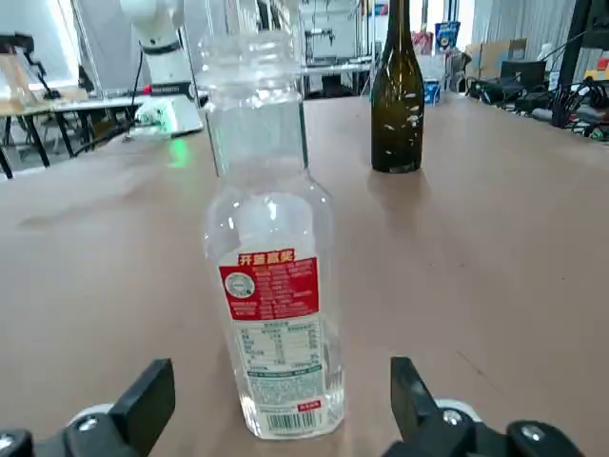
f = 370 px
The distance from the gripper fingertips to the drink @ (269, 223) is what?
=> approx. 0.058 meters
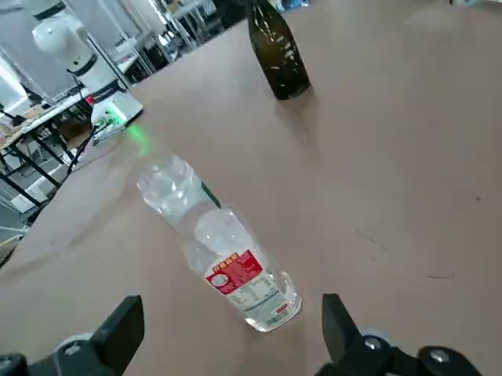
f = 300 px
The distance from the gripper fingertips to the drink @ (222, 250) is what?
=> approx. 0.085 meters
